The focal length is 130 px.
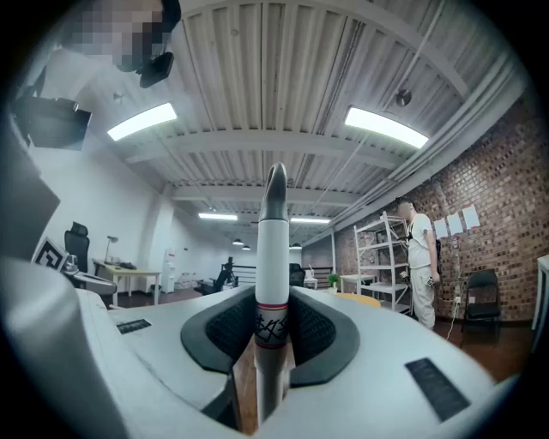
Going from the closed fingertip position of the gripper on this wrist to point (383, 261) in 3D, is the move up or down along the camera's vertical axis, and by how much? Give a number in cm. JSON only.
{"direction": "down", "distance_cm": 111.2}

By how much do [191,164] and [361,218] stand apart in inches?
214.75

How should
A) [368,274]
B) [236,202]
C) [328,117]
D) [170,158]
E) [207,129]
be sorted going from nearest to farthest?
[328,117]
[207,129]
[170,158]
[368,274]
[236,202]

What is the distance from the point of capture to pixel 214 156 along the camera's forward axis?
8.649 ft

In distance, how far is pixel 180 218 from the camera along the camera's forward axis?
453.7 centimetres

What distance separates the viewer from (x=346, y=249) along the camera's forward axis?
187.31 inches

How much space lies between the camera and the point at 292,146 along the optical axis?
193.6 cm

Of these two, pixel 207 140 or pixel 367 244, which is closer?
pixel 207 140

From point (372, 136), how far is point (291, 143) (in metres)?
1.623

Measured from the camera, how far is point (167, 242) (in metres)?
3.605

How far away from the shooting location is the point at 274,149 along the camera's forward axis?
6.616 feet

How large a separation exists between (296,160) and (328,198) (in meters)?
1.703

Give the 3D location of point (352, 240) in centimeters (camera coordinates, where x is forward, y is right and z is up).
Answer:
(441.2, 309.9, -82.1)

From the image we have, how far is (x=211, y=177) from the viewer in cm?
340.7

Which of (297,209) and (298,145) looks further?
(297,209)

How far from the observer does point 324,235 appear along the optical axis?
6594mm

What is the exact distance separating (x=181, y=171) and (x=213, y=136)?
5.996 ft

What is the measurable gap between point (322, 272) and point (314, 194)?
4164mm

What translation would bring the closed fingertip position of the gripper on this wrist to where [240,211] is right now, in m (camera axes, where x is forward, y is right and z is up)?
(5.601, -1.381, 0.396)

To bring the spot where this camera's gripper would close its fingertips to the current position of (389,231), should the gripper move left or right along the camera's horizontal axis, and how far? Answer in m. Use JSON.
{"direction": "right", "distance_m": 2.387}

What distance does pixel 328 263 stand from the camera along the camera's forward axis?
19.862ft

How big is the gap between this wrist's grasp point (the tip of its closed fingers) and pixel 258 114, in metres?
2.371

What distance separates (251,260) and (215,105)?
6.628m

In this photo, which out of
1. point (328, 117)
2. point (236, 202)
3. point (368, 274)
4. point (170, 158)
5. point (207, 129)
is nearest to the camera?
point (328, 117)

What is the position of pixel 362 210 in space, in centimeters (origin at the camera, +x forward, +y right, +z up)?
(394.7, 315.6, 29.5)

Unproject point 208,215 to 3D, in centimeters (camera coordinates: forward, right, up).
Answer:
(440.6, -229.7, 12.1)

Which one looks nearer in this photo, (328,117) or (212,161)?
(328,117)
